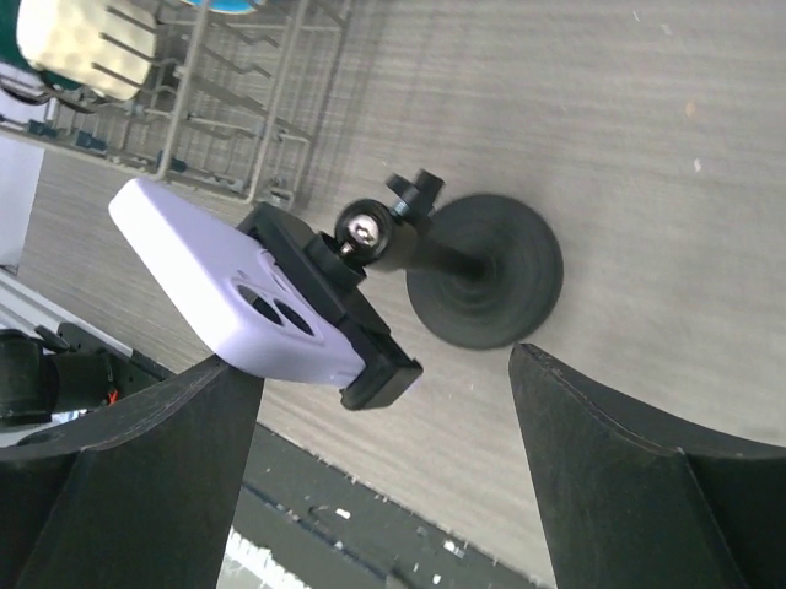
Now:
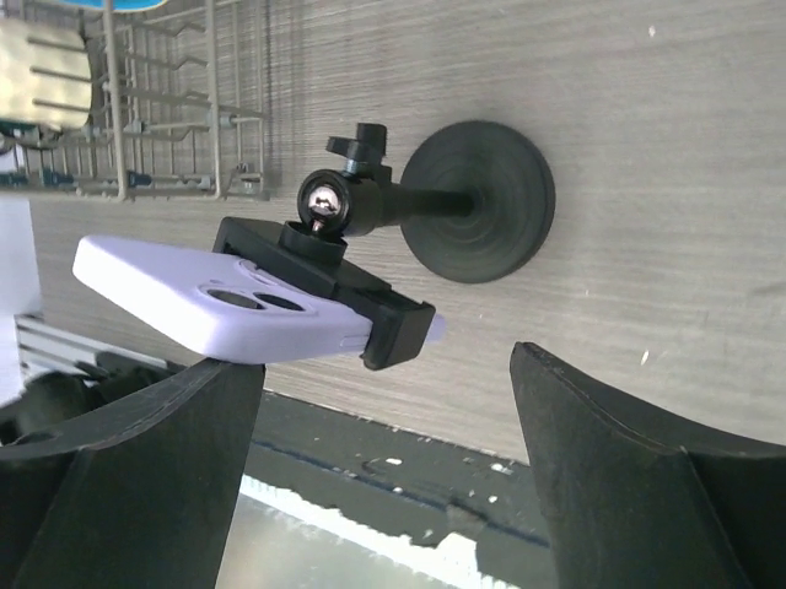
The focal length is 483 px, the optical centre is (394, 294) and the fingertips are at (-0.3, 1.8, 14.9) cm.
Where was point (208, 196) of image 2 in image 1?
[238, 199]
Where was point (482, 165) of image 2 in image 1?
[502, 238]
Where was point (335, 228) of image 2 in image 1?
[364, 259]
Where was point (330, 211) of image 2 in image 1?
[366, 241]
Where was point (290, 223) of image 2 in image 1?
[323, 235]
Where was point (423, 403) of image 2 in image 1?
[390, 460]
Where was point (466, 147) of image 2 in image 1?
[492, 219]
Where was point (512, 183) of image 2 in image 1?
[526, 263]
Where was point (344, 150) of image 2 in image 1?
[401, 191]
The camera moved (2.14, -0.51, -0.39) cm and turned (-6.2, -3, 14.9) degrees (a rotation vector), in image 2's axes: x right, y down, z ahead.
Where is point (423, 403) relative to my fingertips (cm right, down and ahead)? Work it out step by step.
Same point in image 1: (390, 460)
Lens distortion: small
Corrected for the turn = (390, 460) rotated by (6.2, 3, -14.9) degrees = (450, 397)
Disparity in x = 450 - 423 = 27 px
Pixels from centre = 450 - 394 = 56 px
Depth = (focal length * move right - pixels from centre * move ahead) / disparity = (483 * 2.14 - 56 * (-0.39)) / 27 = (1033.62 - (-21.84)) / 27 = 1055.46 / 27 = 39.1 cm
Right of the camera = (x - centre x) * depth / focal length = (423 - 394) * 39.1 / 483 = 2.3 cm
Down from the camera = (y - centre y) * depth / focal length = (403 - 294) * 39.1 / 483 = 8.8 cm
From the fingertips = (right, down, depth) - fingertips = (2.3, 8.8, 39.1) - (-0.3, 1.8, 14.9) = (2.6, 7.0, 24.2) cm
Is that point where the fingertips would close? no
